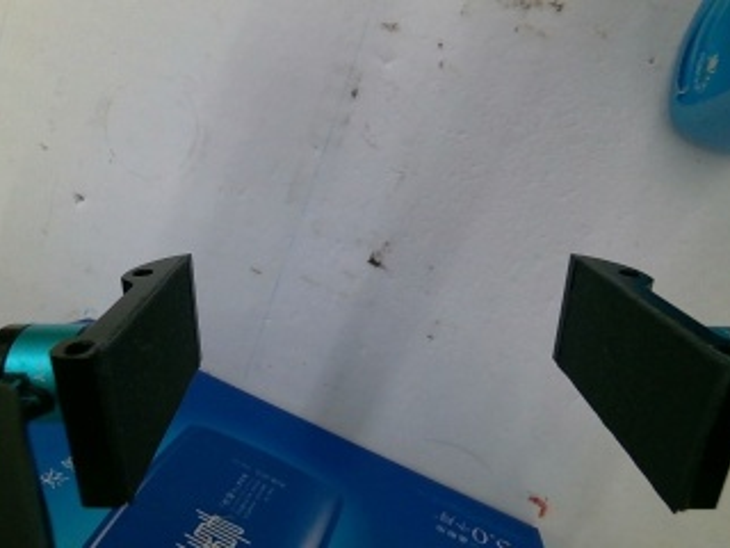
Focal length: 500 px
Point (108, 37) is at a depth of 0.23 m.
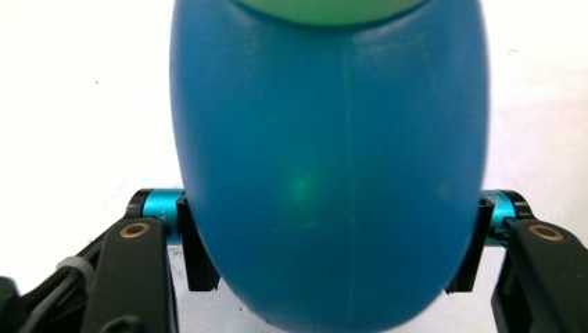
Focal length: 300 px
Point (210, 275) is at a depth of 0.09 m.
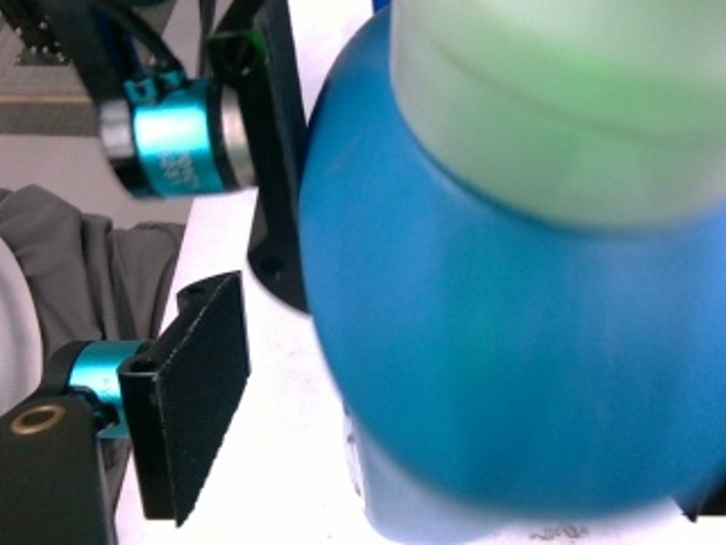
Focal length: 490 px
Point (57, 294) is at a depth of 0.35 m.
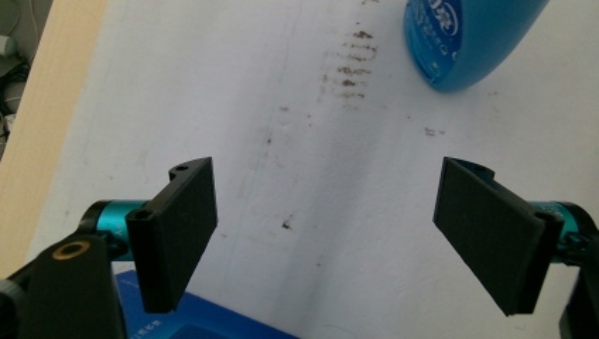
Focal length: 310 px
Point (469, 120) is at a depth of 0.25 m.
